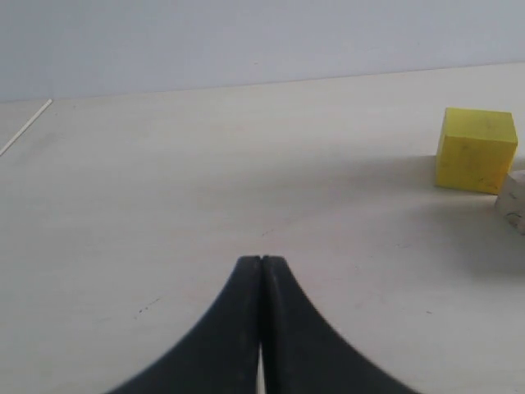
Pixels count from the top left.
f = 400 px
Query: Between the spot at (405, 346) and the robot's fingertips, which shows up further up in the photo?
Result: the robot's fingertips
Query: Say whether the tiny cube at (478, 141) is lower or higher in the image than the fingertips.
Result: higher
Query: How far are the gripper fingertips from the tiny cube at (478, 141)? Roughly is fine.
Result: 32 centimetres
